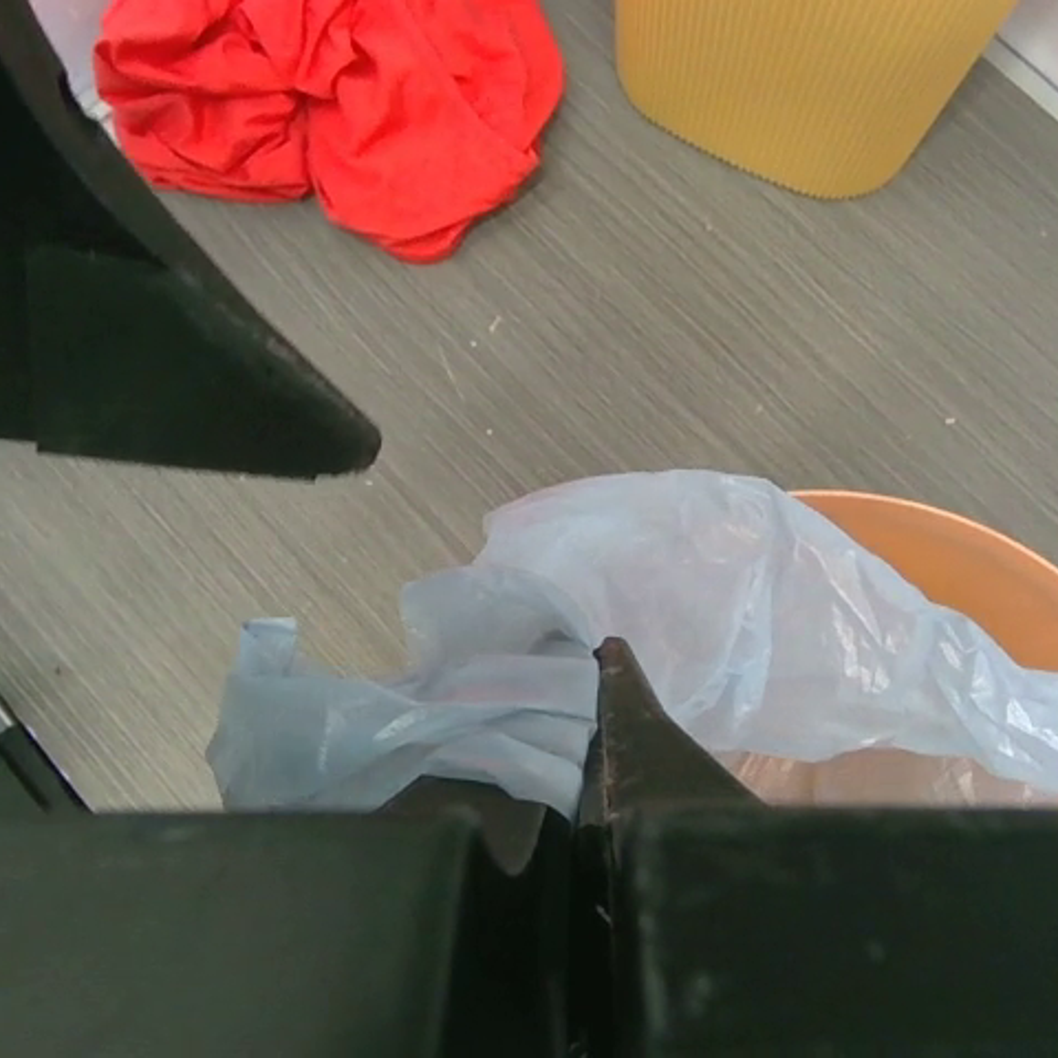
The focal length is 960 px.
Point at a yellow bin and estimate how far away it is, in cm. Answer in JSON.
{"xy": [801, 87], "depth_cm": 50.6}
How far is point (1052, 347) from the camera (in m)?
0.574
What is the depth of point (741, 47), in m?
0.498
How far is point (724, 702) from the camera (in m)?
0.189
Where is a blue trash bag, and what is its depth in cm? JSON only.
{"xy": [827, 622], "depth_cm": 19.9}
